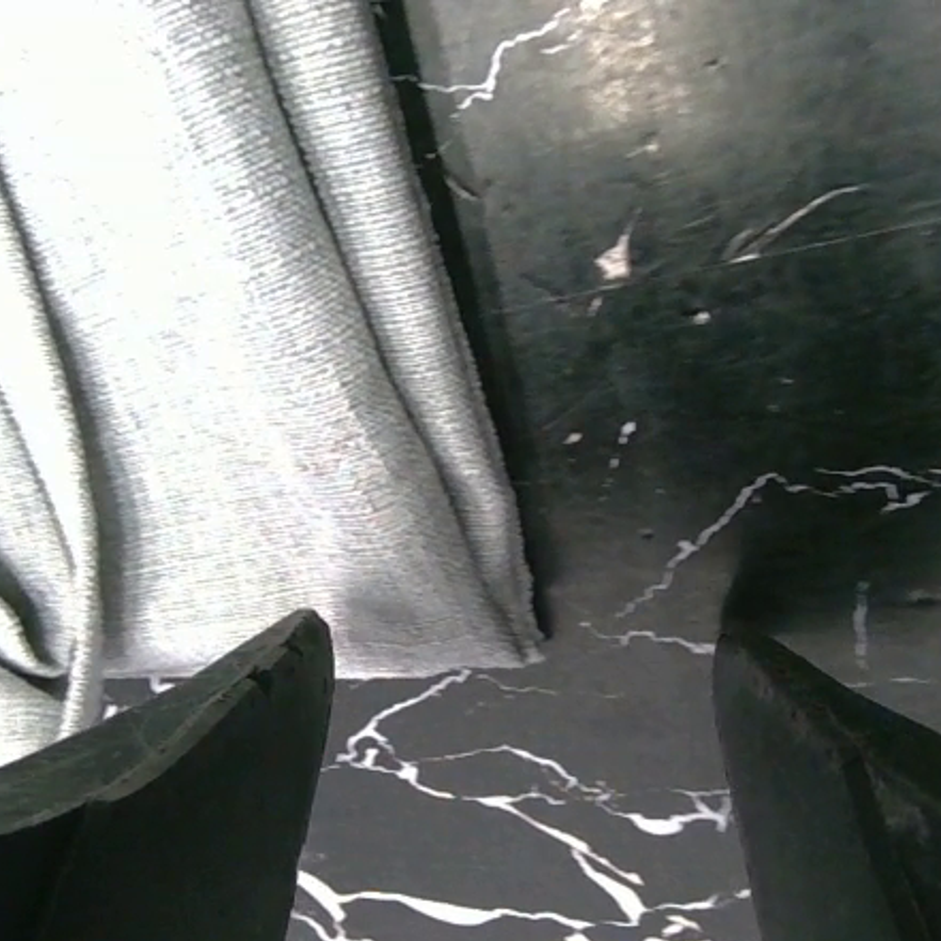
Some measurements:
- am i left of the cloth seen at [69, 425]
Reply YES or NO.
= NO.
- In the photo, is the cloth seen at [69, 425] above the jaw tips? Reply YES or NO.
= YES.
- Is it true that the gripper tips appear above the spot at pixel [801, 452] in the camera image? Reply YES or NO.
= NO.
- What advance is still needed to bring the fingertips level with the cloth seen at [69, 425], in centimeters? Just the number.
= 2.9
